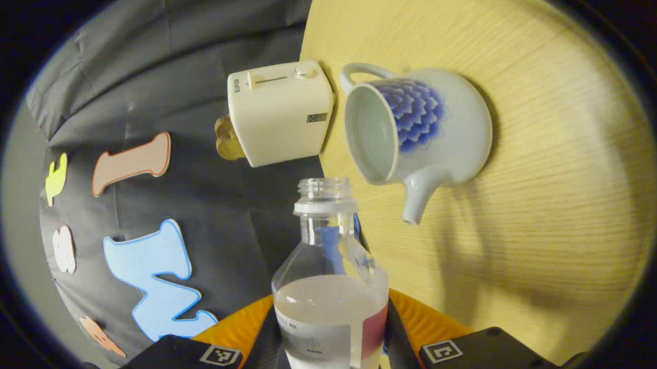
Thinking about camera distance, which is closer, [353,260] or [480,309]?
[353,260]

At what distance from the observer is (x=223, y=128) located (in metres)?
0.363

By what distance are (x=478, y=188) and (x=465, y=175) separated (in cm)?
3.3

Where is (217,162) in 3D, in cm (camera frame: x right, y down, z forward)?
(-27.8, -6.6, 50.5)

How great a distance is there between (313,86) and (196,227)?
435 millimetres

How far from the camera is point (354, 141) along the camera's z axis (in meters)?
0.146

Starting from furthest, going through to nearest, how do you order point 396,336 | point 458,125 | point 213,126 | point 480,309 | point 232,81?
point 213,126 > point 232,81 > point 480,309 > point 458,125 > point 396,336

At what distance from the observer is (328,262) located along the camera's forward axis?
102mm

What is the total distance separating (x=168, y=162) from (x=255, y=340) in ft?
1.915

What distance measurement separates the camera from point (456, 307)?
167 mm

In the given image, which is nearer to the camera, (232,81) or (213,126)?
(232,81)

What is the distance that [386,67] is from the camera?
0.188 metres

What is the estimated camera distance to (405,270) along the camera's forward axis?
27.0 cm

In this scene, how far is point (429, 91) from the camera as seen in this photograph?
0.104 metres

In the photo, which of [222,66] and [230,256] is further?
[222,66]

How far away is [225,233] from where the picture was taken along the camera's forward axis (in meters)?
0.466

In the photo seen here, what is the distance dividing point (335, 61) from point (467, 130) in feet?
0.901

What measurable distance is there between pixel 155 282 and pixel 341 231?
58.8 cm

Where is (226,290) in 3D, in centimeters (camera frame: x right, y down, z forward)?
(-24.5, 28.4, 43.0)

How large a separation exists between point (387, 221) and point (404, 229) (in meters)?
0.042

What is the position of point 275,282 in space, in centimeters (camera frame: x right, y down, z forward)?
(-2.9, 6.0, 10.6)

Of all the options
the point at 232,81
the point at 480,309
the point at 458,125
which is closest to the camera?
the point at 458,125

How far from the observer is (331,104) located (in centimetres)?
33.6
